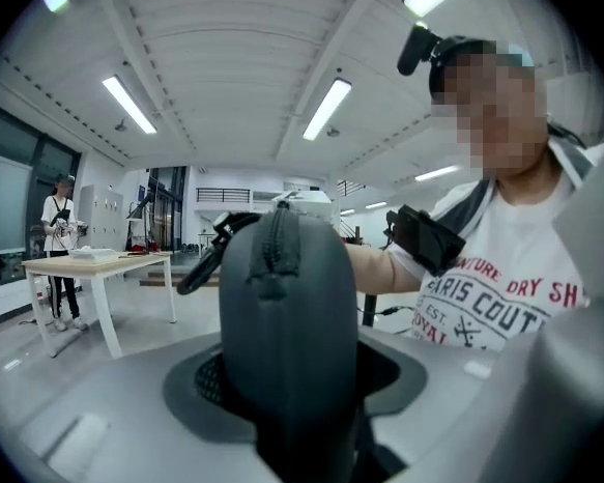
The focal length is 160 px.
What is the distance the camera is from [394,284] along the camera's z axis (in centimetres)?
31.1

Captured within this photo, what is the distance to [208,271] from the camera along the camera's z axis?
15.1 centimetres

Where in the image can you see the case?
(289, 328)

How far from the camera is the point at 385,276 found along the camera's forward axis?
30.6cm

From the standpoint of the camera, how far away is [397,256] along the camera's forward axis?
1.041 ft

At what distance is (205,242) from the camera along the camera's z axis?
458.1 cm

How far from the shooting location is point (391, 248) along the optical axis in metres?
0.340

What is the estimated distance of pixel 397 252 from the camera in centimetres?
32.1

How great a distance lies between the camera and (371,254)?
32.0 cm
